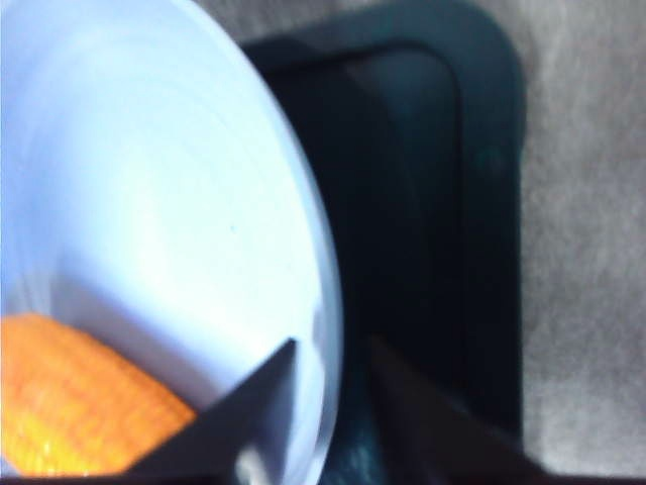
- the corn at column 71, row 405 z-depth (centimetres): 15.2
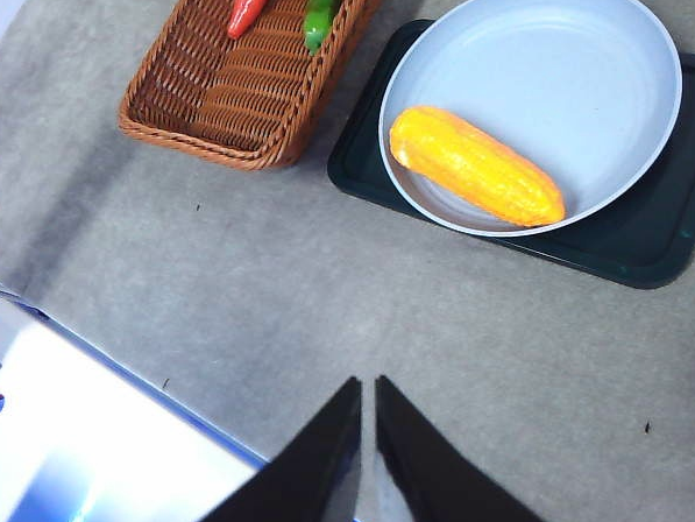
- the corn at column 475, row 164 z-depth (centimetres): 33.1
